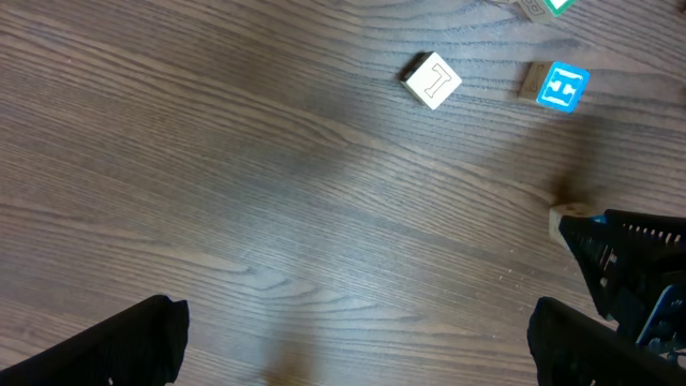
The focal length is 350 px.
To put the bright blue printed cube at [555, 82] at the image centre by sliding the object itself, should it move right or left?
left
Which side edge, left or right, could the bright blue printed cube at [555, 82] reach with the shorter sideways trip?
right
